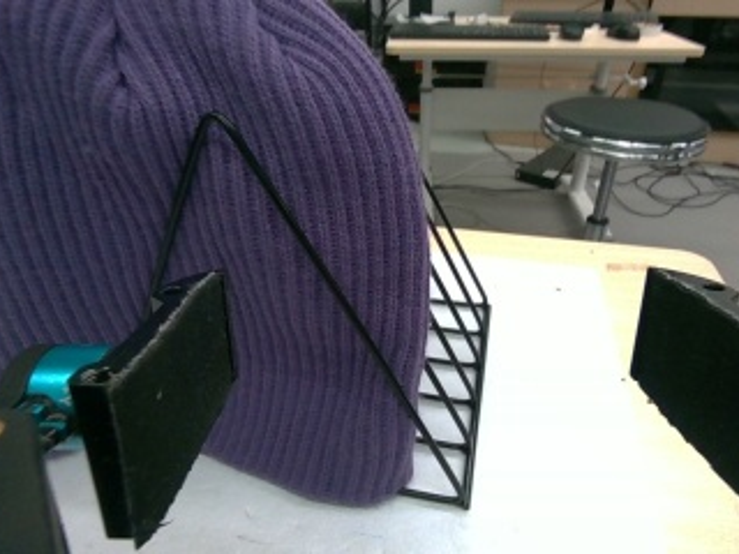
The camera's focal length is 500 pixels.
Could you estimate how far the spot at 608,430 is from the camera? 10.6 inches
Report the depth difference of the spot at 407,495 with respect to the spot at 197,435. 6.1 inches
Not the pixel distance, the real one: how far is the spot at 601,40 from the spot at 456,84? 21.7 inches
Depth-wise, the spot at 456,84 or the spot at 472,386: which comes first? the spot at 472,386
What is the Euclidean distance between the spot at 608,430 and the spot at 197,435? 9.9 inches
